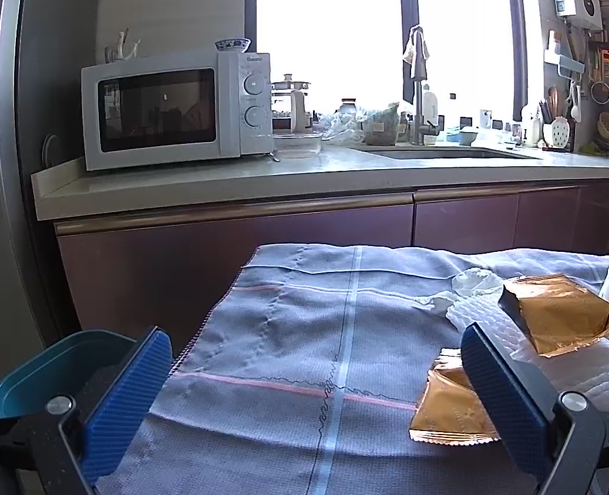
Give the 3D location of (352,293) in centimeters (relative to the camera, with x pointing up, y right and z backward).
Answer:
(-4.8, 4.9, -36.7)

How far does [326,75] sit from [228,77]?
0.69m

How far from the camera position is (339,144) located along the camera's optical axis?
116.2 centimetres

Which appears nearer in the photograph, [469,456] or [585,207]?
[469,456]

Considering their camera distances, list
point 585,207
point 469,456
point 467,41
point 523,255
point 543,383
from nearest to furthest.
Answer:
point 543,383 → point 469,456 → point 523,255 → point 585,207 → point 467,41

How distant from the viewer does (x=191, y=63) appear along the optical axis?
68.7cm

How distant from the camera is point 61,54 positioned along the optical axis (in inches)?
24.45

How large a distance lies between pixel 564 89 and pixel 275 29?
1495mm

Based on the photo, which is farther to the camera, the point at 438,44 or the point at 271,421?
the point at 438,44

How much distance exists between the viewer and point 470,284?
34.6 centimetres

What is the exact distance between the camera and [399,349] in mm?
287

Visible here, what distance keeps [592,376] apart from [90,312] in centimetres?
76.1

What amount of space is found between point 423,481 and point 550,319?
0.394 feet

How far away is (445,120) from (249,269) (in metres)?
1.20

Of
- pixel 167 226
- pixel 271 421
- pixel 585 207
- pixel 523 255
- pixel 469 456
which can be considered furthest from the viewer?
pixel 585 207

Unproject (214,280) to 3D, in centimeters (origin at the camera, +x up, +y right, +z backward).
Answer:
(-6.4, -16.9, -66.3)

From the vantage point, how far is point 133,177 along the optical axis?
2.204ft

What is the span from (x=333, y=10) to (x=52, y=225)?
124.3 centimetres

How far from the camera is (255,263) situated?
1.461 feet

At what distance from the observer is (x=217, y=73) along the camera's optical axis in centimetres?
70.4

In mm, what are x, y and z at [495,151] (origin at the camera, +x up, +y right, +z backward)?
(364, 744, -1222)

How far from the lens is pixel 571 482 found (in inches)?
1.57

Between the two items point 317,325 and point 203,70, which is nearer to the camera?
point 317,325
